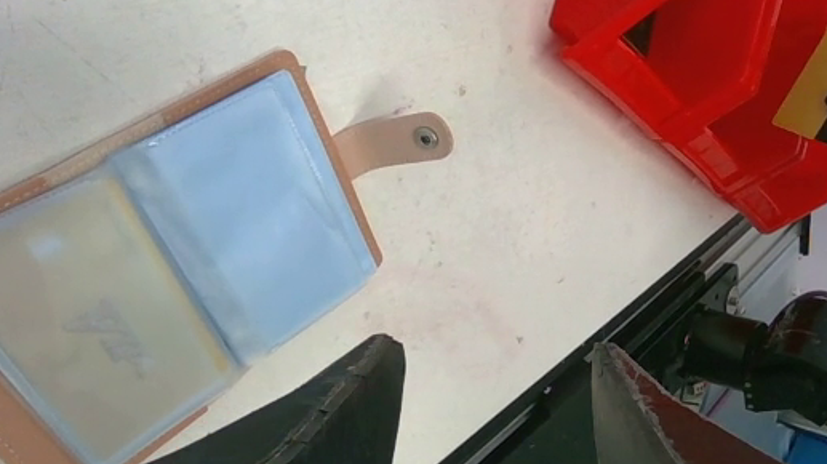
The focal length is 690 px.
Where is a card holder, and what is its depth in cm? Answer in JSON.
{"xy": [85, 303], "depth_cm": 22.6}
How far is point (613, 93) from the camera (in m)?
0.410
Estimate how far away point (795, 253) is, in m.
0.832
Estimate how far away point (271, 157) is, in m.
0.264
